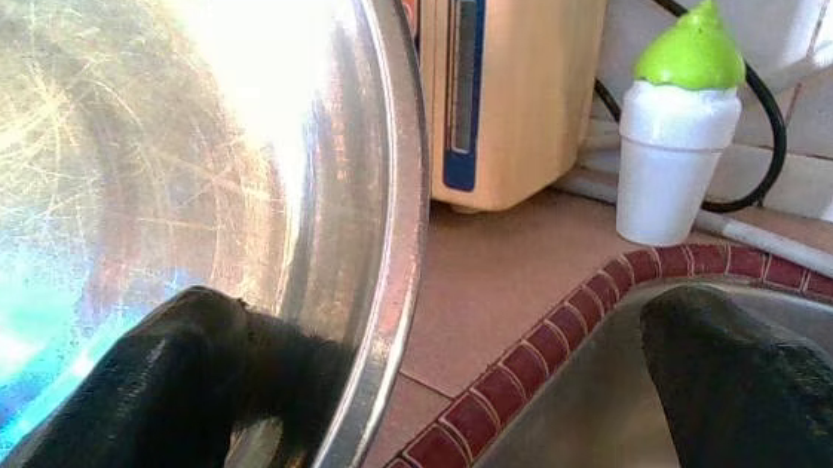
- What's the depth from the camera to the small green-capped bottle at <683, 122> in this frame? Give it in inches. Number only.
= 10.9
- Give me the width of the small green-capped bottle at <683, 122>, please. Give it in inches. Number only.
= 2.2
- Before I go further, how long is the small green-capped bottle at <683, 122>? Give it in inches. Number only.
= 4.5
